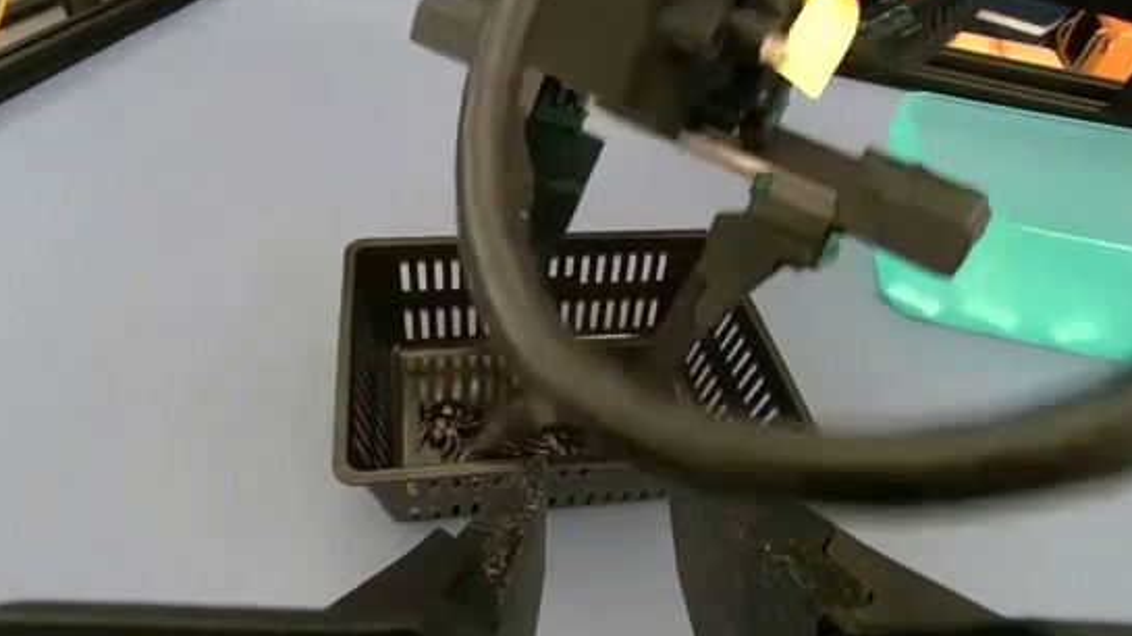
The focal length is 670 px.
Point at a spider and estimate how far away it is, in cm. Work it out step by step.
Position in the image: (447, 420)
Endpoints: (436, 450), (456, 402)
Size in the image = sqrt((456 - 436)^2 + (450 - 402)^2) = 52 px
True size ≈ 2.2 cm
Distance = focal length * true size / size in the image = 670 * 2.2 / 52 = 28.3 cm
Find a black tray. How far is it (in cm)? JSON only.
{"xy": [420, 358], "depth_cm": 29.5}
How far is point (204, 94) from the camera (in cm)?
44.0
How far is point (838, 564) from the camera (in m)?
0.065
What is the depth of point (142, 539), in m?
0.233
